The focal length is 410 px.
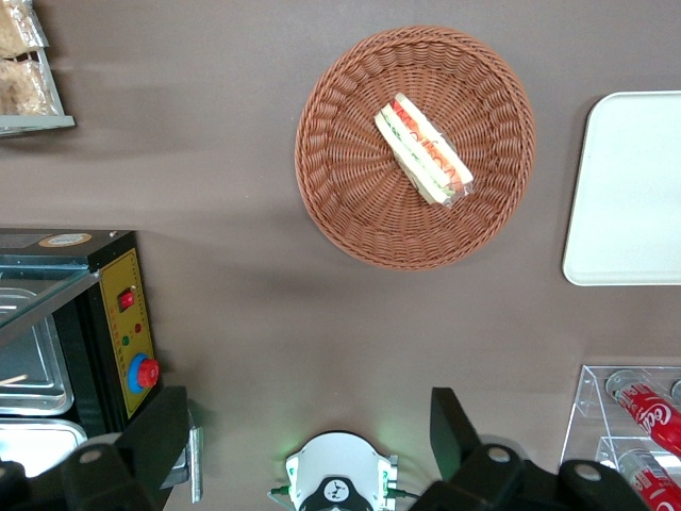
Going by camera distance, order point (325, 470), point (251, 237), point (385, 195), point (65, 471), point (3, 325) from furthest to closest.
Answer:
1. point (325, 470)
2. point (251, 237)
3. point (385, 195)
4. point (3, 325)
5. point (65, 471)

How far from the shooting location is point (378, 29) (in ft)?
1.668

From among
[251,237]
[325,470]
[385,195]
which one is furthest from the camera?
[325,470]

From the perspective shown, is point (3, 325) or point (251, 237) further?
point (251, 237)

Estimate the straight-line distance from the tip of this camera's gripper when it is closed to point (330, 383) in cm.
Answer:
54.8

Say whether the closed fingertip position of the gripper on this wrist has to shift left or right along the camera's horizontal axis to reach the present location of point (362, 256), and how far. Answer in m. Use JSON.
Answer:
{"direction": "right", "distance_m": 0.037}

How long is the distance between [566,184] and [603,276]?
0.512ft

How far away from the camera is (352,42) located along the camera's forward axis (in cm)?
51.4

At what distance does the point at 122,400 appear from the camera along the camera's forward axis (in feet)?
1.861

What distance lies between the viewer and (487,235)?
1.767ft

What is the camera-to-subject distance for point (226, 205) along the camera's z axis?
0.591 metres

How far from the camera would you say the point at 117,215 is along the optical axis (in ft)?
1.965

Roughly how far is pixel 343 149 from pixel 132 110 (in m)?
0.287

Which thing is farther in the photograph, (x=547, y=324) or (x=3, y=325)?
(x=547, y=324)

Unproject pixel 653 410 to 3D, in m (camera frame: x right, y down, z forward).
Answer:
(0.435, 0.209, 0.575)

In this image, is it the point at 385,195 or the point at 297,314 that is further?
the point at 297,314

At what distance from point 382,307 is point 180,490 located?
54.3 cm

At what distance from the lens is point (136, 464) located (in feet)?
0.368

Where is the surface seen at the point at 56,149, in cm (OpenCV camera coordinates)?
(-39.8, -15.5, 56.9)

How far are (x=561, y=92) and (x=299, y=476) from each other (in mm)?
686

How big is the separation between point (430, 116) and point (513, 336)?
1.195 ft

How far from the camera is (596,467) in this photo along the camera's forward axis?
96 mm

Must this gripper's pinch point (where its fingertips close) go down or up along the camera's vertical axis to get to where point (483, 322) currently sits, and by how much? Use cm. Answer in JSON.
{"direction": "down", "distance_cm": 4.3}

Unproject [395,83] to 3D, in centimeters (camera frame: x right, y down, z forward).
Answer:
(6.5, -22.3, 51.6)

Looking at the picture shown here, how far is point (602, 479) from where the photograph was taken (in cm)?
9.2

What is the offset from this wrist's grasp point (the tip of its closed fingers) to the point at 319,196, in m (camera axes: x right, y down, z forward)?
(-0.019, -0.137, 0.378)

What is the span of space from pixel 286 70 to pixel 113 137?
256mm
